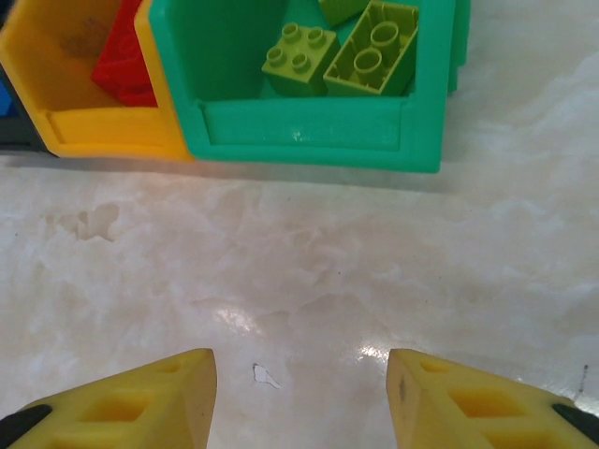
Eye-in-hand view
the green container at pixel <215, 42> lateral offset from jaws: left 41 mm
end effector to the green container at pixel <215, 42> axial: 131 mm
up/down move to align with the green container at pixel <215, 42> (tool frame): up 76 mm
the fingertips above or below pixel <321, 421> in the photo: above
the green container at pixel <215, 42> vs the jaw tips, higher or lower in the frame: higher
